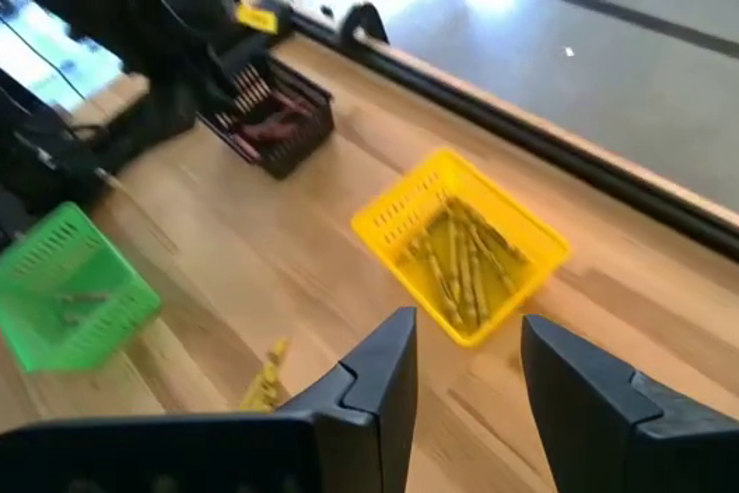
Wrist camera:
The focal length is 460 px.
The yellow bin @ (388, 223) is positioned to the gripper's left.
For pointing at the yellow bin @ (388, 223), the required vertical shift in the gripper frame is down.
